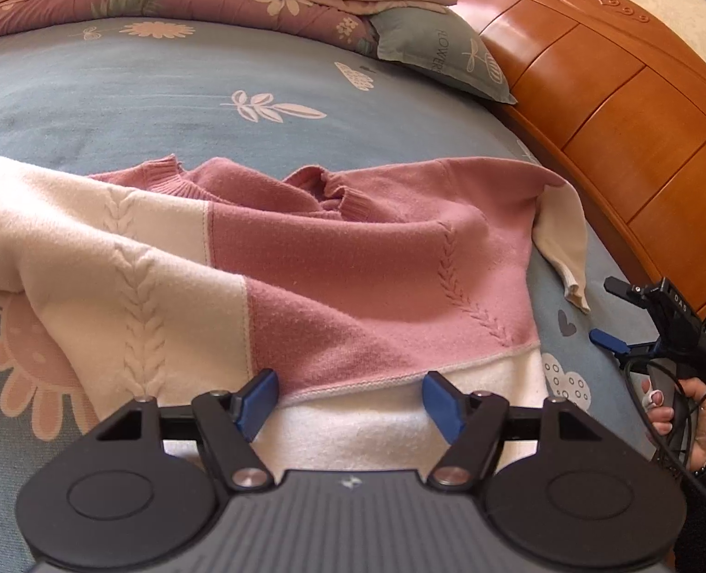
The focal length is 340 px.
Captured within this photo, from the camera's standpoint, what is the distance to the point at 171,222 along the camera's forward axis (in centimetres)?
16.7

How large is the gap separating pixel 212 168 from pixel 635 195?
2.706 feet

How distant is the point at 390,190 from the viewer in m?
0.313

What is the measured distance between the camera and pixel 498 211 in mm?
381

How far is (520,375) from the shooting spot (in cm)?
22.2

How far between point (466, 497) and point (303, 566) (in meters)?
0.032

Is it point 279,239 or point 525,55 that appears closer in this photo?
point 279,239

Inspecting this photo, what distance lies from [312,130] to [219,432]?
34.3 centimetres

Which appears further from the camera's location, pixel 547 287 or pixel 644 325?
pixel 644 325

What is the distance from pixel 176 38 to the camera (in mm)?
411

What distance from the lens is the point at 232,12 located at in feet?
1.770

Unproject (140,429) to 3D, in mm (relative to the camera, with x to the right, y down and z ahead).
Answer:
(-61, 41, 78)

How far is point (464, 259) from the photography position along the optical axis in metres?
0.283

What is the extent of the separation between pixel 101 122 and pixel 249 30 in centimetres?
52.0

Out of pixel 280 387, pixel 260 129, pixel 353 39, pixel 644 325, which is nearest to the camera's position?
pixel 280 387

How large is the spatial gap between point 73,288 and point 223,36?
2.000 ft

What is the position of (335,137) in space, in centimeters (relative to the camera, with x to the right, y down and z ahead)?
(-1.9, -16.5, 35.5)

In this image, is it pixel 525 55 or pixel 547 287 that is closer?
pixel 547 287

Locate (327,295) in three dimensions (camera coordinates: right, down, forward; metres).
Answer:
(-0.015, 0.006, 0.203)

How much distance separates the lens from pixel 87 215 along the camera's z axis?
0.147 m

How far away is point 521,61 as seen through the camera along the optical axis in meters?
0.770

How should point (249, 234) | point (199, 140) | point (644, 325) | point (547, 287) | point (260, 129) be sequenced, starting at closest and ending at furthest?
point (249, 234) → point (199, 140) → point (260, 129) → point (547, 287) → point (644, 325)

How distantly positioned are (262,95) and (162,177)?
21.6cm
